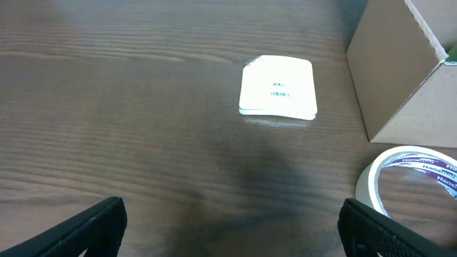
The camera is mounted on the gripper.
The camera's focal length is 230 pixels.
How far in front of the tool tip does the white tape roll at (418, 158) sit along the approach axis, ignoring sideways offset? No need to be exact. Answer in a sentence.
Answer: Ignoring sideways offset, the white tape roll at (418, 158) is ahead of the fingertips along the approach axis by 9 cm.
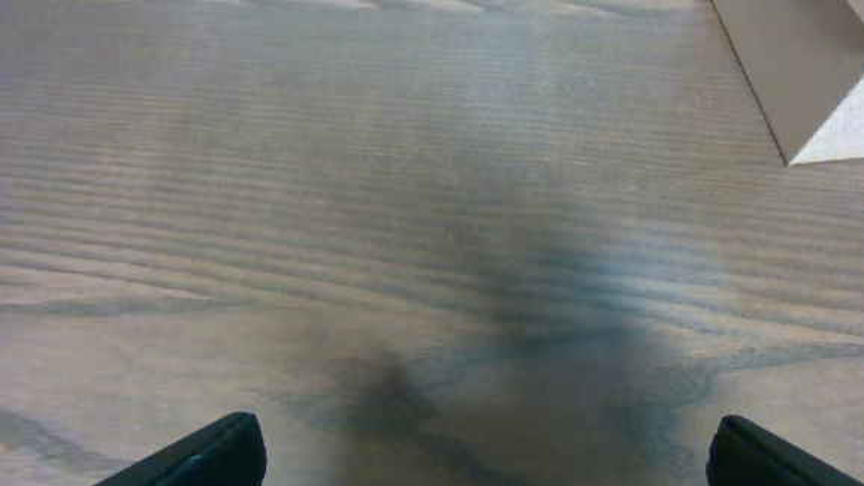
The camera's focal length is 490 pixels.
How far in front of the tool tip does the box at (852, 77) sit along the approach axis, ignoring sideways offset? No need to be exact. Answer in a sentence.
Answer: Ignoring sideways offset, the box at (852, 77) is ahead of the fingertips along the approach axis by 12 cm.
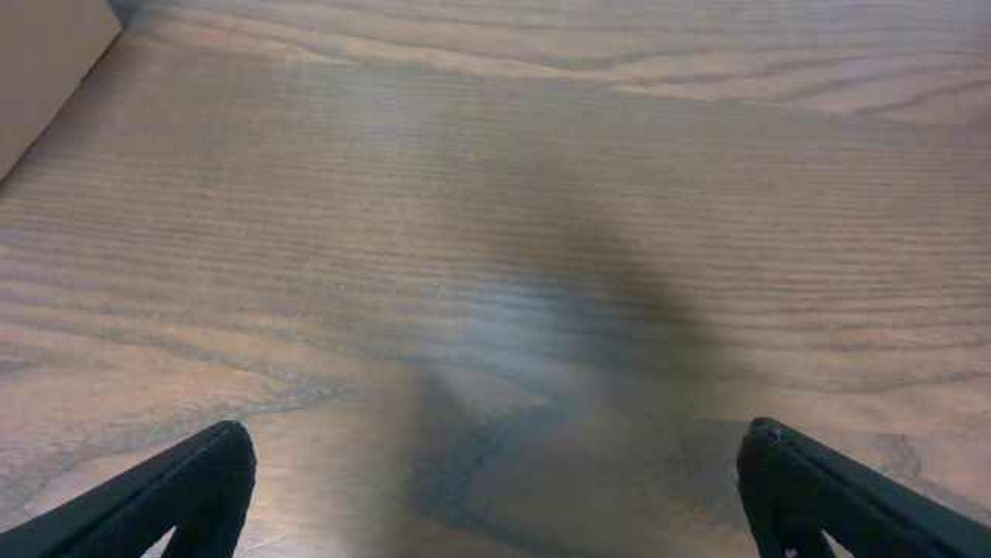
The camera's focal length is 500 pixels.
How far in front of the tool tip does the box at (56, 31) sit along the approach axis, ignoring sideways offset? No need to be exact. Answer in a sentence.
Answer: Ignoring sideways offset, the box at (56, 31) is ahead of the fingertips along the approach axis by 18 cm.
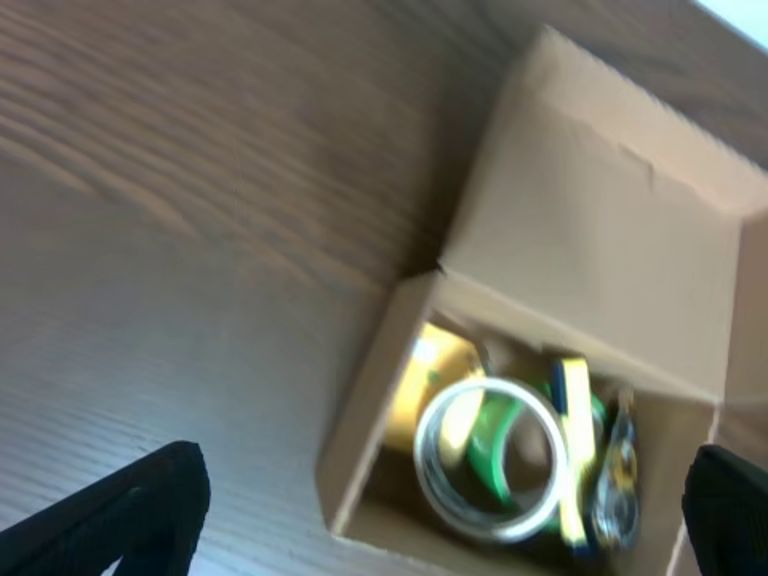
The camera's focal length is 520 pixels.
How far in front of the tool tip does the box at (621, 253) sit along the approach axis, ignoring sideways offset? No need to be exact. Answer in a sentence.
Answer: Ignoring sideways offset, the box at (621, 253) is ahead of the fingertips along the approach axis by 20 cm.
